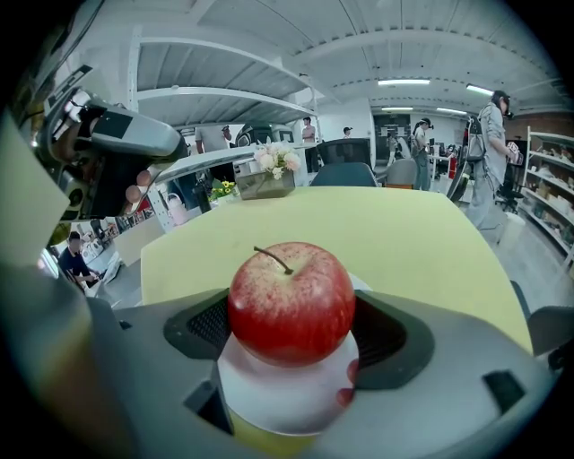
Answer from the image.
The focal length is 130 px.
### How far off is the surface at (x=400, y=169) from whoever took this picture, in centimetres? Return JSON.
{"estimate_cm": 110.4}

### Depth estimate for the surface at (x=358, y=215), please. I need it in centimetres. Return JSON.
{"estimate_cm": 27.4}

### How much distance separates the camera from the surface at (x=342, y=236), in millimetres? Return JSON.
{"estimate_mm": 222}

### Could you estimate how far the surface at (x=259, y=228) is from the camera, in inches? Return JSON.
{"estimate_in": 11.7}

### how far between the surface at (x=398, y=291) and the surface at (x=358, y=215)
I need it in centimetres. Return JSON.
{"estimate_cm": 18.7}

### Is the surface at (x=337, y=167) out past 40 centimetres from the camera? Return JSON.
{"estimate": true}

